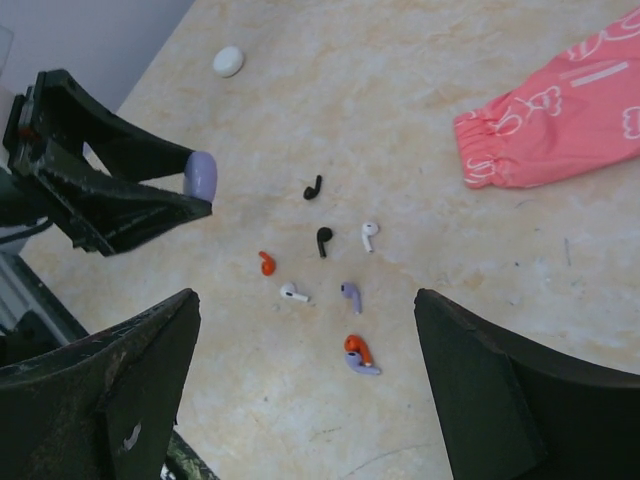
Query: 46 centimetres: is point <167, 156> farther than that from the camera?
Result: No.
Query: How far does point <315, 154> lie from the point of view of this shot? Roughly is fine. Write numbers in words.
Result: Forty-seven centimetres.
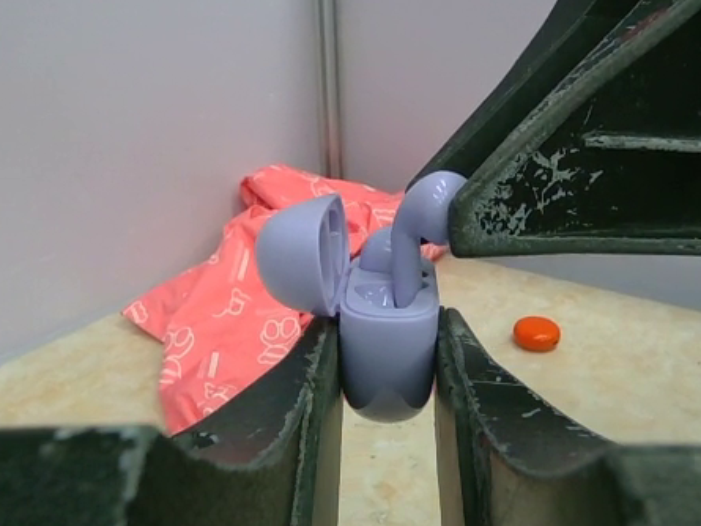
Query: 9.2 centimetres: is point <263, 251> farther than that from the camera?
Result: Yes.
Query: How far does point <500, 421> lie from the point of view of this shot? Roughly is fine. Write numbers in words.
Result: Eight centimetres.
